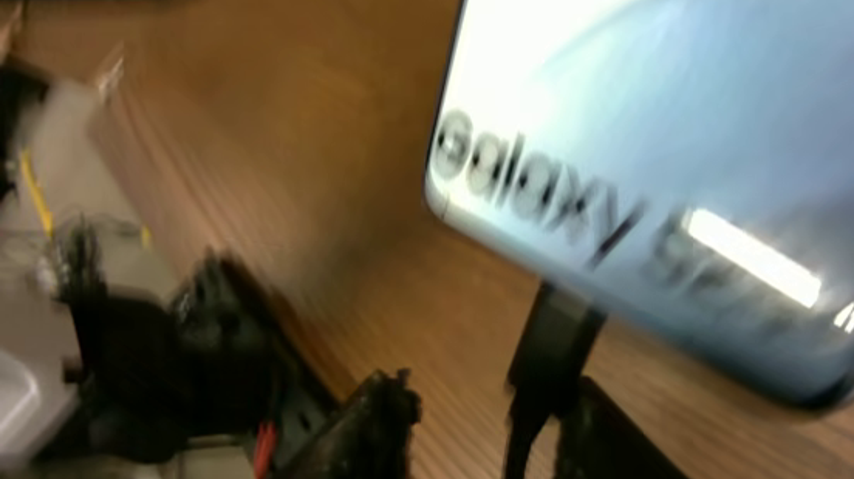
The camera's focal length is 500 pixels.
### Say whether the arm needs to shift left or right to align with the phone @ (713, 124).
right

